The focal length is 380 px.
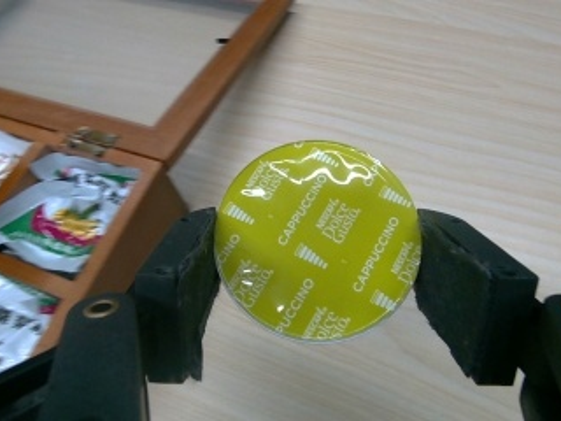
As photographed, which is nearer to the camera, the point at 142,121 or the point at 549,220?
the point at 549,220

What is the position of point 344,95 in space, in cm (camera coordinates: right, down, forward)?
(4.3, -7.8, 25.7)

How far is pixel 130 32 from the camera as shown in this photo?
0.998ft

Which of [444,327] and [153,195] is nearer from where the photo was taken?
[444,327]

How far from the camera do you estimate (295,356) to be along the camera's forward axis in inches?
7.22

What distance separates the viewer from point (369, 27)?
0.286m

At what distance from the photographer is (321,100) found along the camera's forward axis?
256 mm

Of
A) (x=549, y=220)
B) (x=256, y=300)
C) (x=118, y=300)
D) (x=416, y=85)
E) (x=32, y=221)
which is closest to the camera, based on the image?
(x=118, y=300)

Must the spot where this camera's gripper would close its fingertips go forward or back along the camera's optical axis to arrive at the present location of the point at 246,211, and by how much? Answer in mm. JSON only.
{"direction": "back", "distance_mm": 25}

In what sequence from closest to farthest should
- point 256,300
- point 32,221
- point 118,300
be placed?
point 118,300, point 256,300, point 32,221

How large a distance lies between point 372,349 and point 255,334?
57 mm

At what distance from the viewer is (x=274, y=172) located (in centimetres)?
8.7

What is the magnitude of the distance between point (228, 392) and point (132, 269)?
73mm

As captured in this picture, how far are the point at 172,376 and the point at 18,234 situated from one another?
0.457 ft

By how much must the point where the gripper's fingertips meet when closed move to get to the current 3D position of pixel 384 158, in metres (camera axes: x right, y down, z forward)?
(0.054, -0.038, 0.119)

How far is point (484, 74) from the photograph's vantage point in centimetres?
25.6

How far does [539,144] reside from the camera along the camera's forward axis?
227mm

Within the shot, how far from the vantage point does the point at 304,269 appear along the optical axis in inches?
3.33

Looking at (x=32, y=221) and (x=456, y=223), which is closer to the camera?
(x=456, y=223)

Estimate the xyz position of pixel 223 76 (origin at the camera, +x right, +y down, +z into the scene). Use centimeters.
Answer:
(-3.3, -7.8, 22.1)

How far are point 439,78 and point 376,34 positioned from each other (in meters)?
0.060

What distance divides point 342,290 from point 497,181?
177mm

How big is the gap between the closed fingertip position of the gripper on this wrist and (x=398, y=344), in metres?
0.101

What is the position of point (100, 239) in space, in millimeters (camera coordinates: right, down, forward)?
(-75, 12, 159)

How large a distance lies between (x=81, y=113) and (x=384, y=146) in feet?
0.571

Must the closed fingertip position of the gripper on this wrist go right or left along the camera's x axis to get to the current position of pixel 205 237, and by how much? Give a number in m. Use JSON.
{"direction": "left", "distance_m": 0.025}

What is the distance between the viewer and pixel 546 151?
22.4 cm
